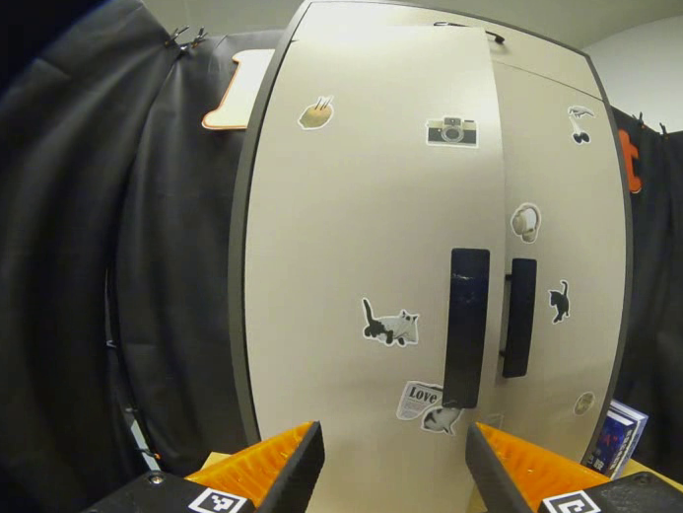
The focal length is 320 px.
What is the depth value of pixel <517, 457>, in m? Somewhere near 0.082 m.
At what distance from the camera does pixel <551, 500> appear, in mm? Close to 45 mm.
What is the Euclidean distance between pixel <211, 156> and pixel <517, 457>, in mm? Best guess: 781 mm.
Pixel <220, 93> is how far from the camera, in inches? Depth: 26.7 in.
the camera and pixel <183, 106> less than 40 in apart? Yes
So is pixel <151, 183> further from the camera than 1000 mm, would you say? No
